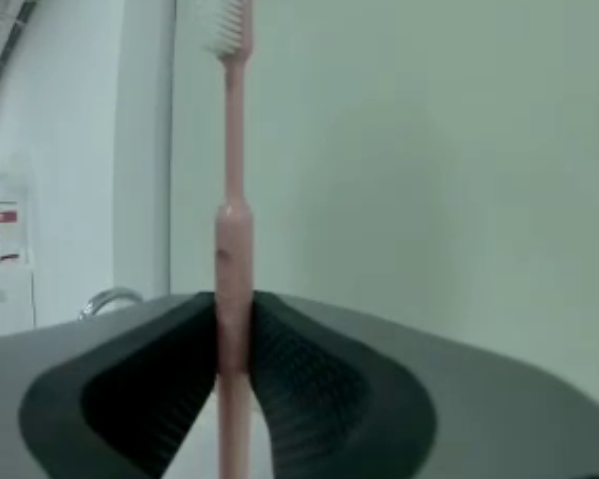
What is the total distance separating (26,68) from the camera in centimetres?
136.0

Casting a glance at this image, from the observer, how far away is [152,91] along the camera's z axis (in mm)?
732

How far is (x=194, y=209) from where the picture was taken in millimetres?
762

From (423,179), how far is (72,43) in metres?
1.269

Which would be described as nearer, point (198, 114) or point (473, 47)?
point (473, 47)

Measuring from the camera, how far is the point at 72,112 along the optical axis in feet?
2.713

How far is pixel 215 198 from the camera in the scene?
718mm

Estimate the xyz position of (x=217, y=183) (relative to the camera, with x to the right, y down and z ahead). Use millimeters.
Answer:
(-186, -123, 709)

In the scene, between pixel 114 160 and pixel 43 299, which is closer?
pixel 114 160

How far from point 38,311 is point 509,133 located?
1.760 metres

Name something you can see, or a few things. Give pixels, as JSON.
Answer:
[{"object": "pink toothbrush", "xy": [234, 213]}]

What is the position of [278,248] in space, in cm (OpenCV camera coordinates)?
(-4.1, 1.9, 64.5)

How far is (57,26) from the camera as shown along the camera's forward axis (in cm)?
96.3

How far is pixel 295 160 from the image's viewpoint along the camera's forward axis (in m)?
0.598

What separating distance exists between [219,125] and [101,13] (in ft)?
1.948

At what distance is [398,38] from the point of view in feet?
1.509

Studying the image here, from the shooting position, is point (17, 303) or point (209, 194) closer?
point (209, 194)

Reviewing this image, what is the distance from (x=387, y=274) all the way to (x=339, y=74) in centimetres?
35.3
